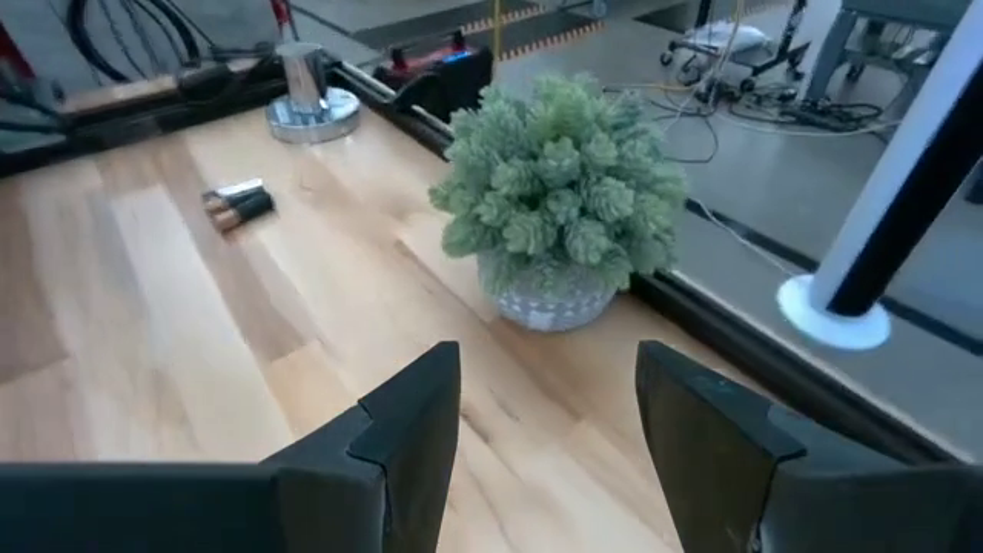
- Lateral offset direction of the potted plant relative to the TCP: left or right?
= right
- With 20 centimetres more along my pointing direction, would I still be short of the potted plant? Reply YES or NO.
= NO
